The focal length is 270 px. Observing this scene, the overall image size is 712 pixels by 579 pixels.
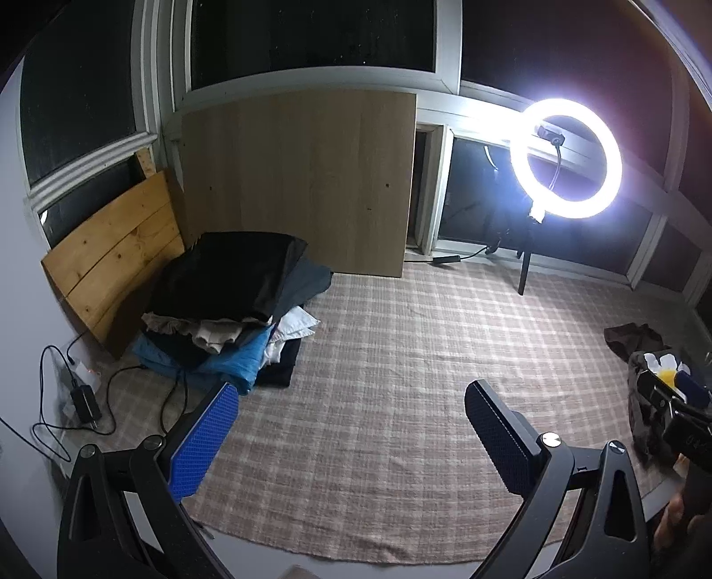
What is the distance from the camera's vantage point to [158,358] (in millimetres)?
372

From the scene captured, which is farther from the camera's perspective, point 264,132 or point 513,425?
point 264,132

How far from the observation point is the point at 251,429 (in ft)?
1.14

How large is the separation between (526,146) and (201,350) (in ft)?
2.49

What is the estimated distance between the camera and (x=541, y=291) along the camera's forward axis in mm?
593

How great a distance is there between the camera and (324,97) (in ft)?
1.43

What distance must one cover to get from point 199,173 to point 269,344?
45.7cm

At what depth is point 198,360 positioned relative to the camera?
14.17 inches

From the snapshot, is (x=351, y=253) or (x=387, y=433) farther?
(x=351, y=253)

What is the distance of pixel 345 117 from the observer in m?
0.46

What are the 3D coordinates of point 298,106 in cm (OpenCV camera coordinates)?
(-10.8, -39.5, 44.8)

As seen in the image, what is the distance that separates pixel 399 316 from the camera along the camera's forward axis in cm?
52.2

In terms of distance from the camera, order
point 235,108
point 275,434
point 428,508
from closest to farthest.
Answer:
point 428,508 < point 275,434 < point 235,108

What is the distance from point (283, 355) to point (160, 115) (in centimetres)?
71.1

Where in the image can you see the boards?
(116, 254)

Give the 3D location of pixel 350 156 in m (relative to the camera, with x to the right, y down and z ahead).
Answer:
(-0.003, -0.289, 0.495)

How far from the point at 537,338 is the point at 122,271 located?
899mm

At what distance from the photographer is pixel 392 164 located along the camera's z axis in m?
0.49
